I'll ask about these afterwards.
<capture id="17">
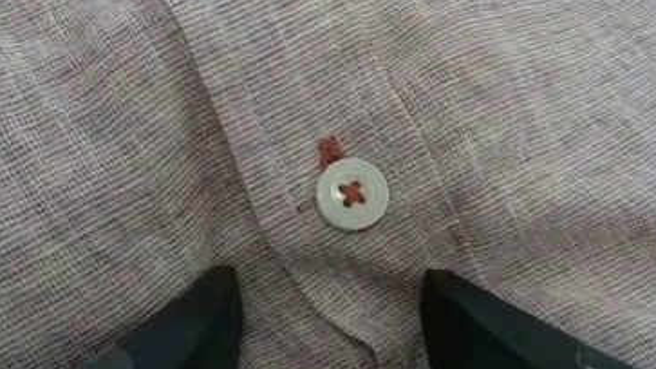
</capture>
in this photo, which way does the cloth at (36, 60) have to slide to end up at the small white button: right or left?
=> Right.
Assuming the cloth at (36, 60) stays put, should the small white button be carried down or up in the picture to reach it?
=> Up.
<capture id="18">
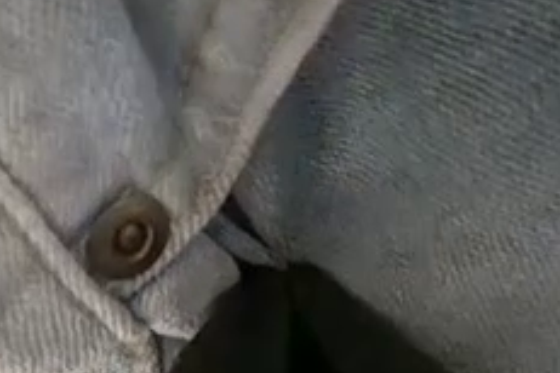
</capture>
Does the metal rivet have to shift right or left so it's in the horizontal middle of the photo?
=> Right.
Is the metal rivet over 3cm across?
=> No.
